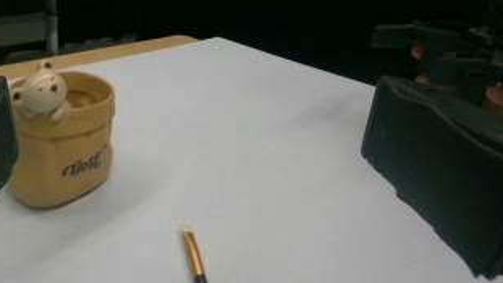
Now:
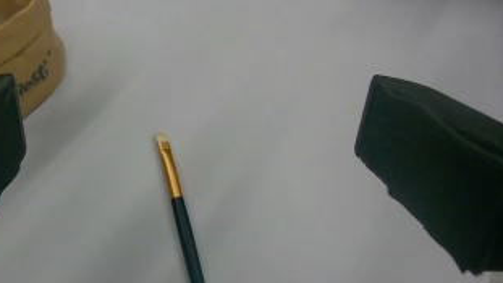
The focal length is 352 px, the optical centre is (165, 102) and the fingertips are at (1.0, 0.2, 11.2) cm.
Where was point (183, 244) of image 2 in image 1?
out of view
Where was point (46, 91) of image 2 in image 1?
[93, 182]
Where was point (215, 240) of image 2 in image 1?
out of view
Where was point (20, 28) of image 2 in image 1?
[94, 114]
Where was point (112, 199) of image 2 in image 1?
[137, 272]
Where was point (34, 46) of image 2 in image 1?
[98, 133]
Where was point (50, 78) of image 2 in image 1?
[100, 169]
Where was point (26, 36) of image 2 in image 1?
[96, 122]
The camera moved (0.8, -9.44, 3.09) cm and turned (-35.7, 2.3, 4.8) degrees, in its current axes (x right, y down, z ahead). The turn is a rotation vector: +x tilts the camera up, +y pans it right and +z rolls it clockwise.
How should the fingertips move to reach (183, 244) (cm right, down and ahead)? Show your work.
Match in image 1: out of view, so can't triangulate
Depth by eye ≈ 19.0 cm
Right of the camera = (x - centre x) * depth / focal length = (183 - 165) * 19.0 / 352 = 1.0 cm
Down from the camera = (y - centre y) * depth / focal length = (244 - 102) * 19.0 / 352 = 7.7 cm
Offset = (right, down, depth) - fingertips = (1.0, 7.7, 19.0) - (1.0, 0.2, 11.2) = (0.0, 7.5, 7.8) cm
If I closed now, would that point be between the fingertips? no
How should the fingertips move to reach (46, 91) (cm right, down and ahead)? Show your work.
Match in image 1: (93, 182)
Lens distortion: small
Corrected for the turn = (93, 182) rotated by (35.7, -2.3, -4.8) degrees = (71, -40)
Parallax in y = -40 - 91 = -131 px
Pixels from centre = -40 - 102 = -142 px
Depth = (focal length * move down - pixels from centre * move ahead) / parallax = (352 * (-9.44) - (-142) * 3.09) / (-131) = (-3322.88 - (-438.78)) / (-131) = -2884.1 / (-131) = 22.0 cm
Right of the camera = (x - centre x) * depth / focal length = (46 - 165) * 22.0 / 352 = -7.4 cm
Down from the camera = (y - centre y) * depth / focal length = (91 - 102) * 22.0 / 352 = -0.7 cm
Offset = (right, down, depth) - fingertips = (-7.4, -0.7, 22.0) - (1.0, 0.2, 11.2) = (-8.4, -0.9, 10.8) cm
If I closed now, would that point be between the fingertips? no
